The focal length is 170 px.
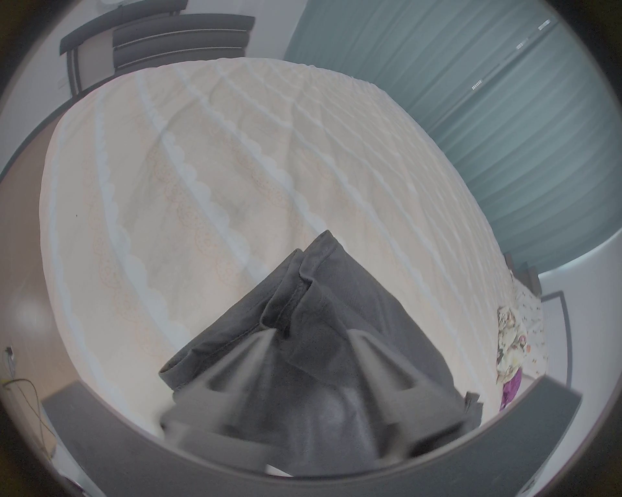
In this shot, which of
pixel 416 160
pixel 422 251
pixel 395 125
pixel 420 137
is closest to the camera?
pixel 422 251

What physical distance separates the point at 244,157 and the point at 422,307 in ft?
0.955

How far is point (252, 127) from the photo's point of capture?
0.603 ft

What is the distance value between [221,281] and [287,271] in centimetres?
5.1

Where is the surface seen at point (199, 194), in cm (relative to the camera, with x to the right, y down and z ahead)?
(-9.7, -4.7, 12.7)

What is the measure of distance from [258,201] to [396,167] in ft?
0.974

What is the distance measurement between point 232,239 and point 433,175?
22.58 inches

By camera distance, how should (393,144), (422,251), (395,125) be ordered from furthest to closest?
1. (395,125)
2. (393,144)
3. (422,251)

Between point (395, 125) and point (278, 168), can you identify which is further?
point (395, 125)

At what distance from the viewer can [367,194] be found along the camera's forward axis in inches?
8.68

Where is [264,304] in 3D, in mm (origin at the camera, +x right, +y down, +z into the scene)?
(-32, 39, 110)

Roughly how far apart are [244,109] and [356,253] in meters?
0.262

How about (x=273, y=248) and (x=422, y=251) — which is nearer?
(x=273, y=248)

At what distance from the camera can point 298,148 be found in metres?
0.198

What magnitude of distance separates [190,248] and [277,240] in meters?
0.072

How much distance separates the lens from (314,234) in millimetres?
165

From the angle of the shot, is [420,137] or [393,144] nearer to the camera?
[393,144]

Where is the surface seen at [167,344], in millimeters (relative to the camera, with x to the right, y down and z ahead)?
(-96, 65, 82)

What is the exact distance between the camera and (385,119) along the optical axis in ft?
1.446

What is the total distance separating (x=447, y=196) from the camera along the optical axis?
415 mm

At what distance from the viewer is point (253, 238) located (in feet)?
0.449

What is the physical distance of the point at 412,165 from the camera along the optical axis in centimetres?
35.9

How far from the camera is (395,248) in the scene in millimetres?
209
